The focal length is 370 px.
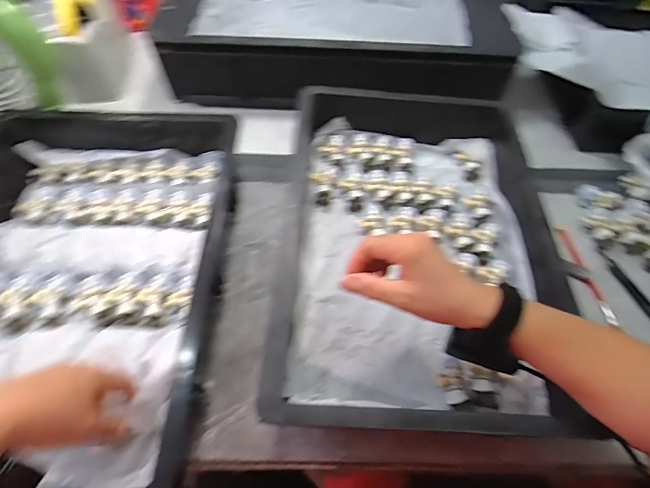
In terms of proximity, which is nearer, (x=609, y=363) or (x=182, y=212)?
(x=609, y=363)

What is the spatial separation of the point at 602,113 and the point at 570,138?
0.07m

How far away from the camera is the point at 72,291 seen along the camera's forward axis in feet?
1.38

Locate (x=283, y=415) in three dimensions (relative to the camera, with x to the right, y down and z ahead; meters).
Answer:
(-0.032, 0.136, 0.293)

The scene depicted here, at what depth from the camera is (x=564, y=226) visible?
508mm

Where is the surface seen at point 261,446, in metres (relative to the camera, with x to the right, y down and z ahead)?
(-0.063, 0.205, 0.375)

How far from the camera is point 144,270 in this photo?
0.44 metres

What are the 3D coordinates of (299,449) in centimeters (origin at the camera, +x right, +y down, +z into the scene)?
(-2.5, 21.0, 37.7)

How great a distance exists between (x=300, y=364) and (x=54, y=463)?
0.742ft

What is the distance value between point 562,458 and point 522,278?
0.622 ft

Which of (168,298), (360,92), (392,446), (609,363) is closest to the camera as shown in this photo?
(609,363)

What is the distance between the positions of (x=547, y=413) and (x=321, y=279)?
281 mm

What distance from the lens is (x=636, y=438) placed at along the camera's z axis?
271mm

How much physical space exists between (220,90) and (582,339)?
24.05 inches

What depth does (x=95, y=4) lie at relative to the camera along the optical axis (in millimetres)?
632

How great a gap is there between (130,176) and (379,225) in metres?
0.35

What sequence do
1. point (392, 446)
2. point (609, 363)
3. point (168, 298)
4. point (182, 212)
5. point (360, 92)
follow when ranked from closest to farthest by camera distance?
point (609, 363) < point (392, 446) < point (168, 298) < point (182, 212) < point (360, 92)

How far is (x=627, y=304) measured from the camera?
1.444 feet

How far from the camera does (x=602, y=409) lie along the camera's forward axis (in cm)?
28.2

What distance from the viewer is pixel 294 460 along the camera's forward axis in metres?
0.37

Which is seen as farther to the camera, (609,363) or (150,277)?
(150,277)

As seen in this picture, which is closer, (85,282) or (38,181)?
(85,282)

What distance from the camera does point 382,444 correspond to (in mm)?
376
